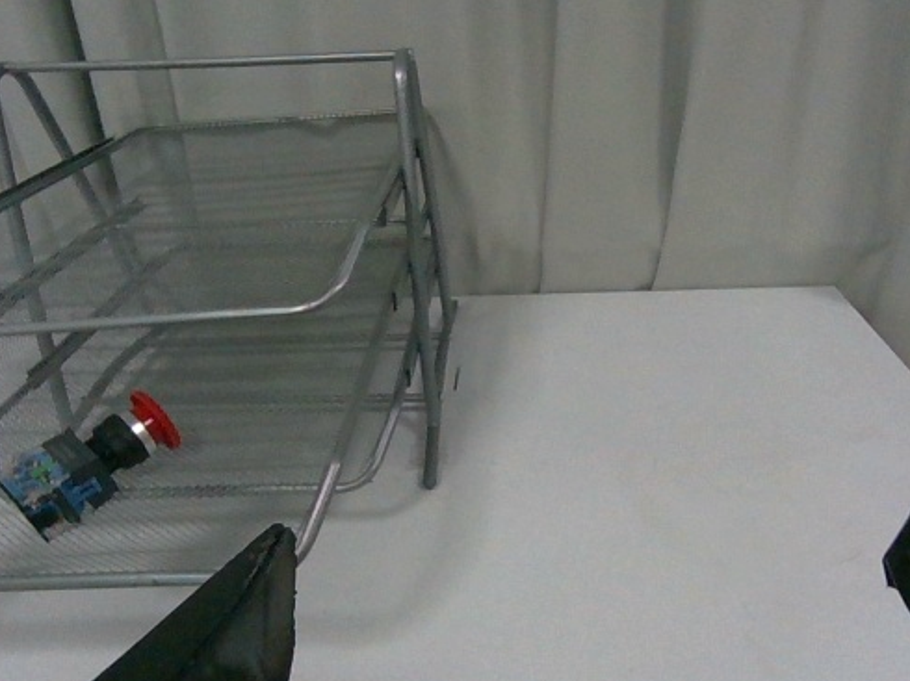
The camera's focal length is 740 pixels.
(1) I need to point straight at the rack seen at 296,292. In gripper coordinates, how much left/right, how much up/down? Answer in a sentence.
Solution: You'd move 4.9 in left and 3.9 in down.
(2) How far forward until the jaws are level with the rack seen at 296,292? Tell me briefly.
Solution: Around 11.4 in to go.
